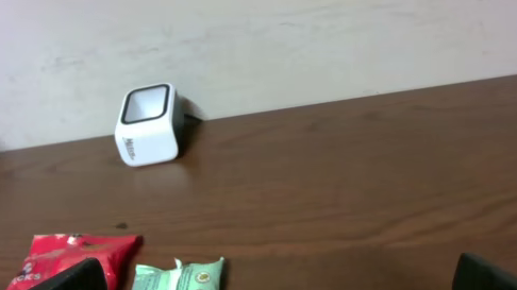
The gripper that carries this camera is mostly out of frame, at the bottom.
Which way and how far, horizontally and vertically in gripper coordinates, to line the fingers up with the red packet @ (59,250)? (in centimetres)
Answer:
It's 21.6 cm to the left and 15.1 cm down in the gripper's frame.
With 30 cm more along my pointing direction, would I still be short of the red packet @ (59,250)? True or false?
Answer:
False.
